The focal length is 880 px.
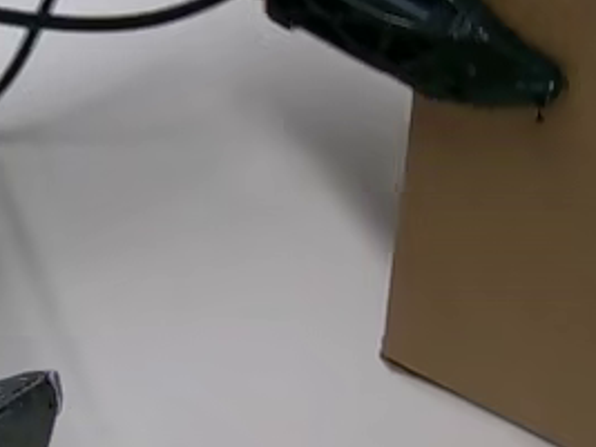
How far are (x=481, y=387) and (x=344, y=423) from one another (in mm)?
42

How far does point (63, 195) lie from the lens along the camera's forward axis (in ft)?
1.100

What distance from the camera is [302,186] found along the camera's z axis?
12.89 inches

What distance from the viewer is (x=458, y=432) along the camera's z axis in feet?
0.842

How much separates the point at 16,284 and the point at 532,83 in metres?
0.198

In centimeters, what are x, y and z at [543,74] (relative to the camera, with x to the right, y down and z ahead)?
(5.3, -3.2, 19.5)

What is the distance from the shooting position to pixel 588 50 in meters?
0.191

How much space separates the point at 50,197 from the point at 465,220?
17.3cm

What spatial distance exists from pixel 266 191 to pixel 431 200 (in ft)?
0.342

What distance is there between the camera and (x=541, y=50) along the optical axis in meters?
0.198

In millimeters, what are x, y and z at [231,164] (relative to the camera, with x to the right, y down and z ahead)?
(-26, -22, 338)

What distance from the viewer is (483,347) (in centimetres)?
24.8

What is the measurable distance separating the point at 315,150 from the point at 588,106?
0.151m

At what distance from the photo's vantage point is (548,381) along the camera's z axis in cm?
24.0

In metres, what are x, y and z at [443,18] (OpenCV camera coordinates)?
(0.032, -0.045, 0.200)

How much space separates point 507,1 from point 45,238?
195 mm

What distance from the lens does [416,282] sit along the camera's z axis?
0.823 feet

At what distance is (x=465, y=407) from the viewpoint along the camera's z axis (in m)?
0.262
